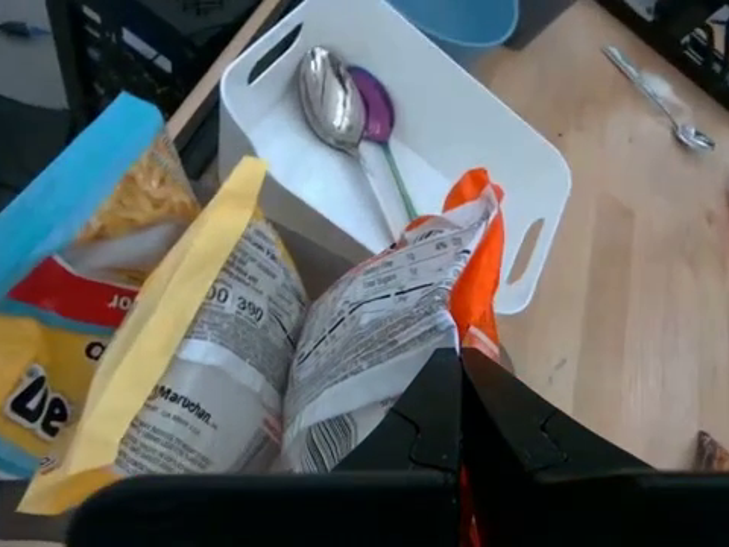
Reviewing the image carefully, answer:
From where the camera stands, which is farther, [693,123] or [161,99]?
[161,99]

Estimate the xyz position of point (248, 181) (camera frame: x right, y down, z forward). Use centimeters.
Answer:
(-4.0, -3.2, 17.5)

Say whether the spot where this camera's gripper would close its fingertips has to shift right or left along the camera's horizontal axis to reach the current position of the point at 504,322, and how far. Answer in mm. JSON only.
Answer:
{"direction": "right", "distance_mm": 85}

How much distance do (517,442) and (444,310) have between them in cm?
4.6

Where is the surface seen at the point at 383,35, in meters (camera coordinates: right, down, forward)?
(0.013, -0.152, 0.314)

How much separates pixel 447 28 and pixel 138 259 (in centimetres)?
34.5

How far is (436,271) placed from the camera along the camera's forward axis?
0.120m

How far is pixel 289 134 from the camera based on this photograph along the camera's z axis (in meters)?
0.335

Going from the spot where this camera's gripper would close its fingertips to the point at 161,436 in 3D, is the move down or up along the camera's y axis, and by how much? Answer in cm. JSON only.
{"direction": "down", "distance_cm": 2.7}

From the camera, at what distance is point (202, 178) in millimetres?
292

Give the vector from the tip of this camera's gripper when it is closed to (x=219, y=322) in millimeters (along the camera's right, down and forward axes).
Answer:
(-66, -4, 57)

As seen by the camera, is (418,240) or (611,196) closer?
(418,240)

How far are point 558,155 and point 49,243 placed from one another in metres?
0.286

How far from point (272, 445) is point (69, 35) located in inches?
33.16

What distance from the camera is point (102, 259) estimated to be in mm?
156

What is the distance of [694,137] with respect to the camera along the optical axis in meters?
0.552

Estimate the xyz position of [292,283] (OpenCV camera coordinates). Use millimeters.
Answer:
(-28, 4, 198)

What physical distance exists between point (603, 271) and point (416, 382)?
1.280ft

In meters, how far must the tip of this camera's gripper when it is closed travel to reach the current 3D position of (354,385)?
0.023

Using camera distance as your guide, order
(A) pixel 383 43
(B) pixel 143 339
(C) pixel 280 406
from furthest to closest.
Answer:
1. (A) pixel 383 43
2. (C) pixel 280 406
3. (B) pixel 143 339

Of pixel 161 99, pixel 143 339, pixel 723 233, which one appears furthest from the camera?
pixel 161 99

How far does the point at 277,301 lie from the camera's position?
0.188 meters

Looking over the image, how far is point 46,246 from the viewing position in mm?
140

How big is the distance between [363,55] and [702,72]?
0.534 metres

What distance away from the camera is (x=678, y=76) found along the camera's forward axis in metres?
0.606

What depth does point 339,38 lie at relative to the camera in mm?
324
